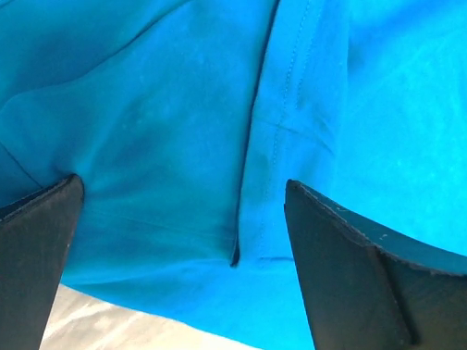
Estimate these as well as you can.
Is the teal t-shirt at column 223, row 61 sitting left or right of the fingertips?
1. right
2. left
1
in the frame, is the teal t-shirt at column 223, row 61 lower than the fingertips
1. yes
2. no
2
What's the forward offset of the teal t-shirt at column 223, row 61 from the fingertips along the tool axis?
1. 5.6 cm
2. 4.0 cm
2
